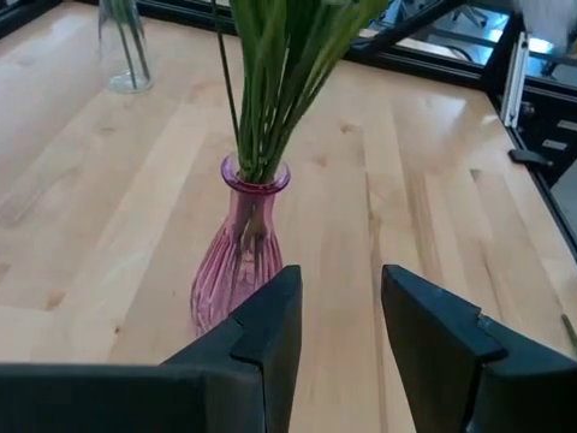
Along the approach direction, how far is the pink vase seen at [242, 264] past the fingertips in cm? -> 11.2
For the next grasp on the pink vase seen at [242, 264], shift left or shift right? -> left
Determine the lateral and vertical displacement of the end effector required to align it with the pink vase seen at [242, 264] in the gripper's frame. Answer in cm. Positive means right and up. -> -4.8, -4.8
